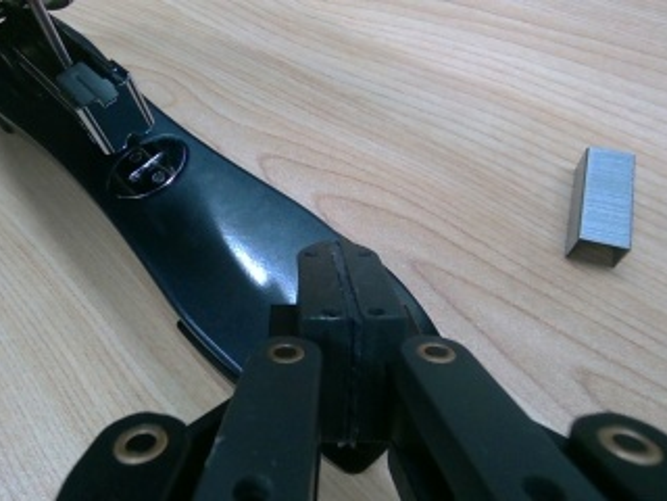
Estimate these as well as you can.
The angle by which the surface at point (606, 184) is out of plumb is 88 degrees.
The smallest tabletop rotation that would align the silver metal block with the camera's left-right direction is 72 degrees.
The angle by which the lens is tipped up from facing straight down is 32 degrees.
